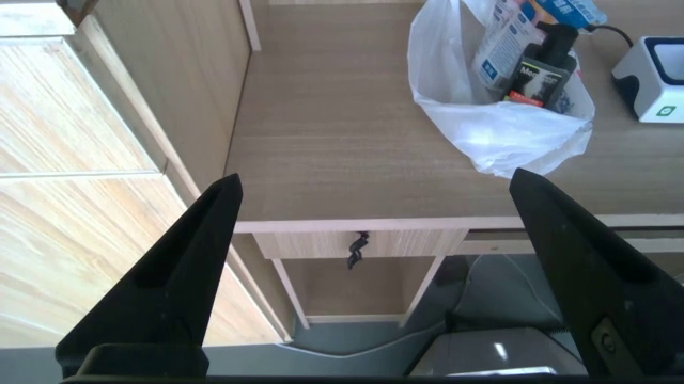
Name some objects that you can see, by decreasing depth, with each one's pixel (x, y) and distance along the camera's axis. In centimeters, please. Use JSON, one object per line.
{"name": "wooden cabinet", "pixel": [395, 269], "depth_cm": 101.2}
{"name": "white electronic device", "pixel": [650, 77], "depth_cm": 47.8}
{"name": "white plastic bag", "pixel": [499, 139], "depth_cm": 41.0}
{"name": "wooden cabinet", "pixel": [115, 115], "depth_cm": 25.5}

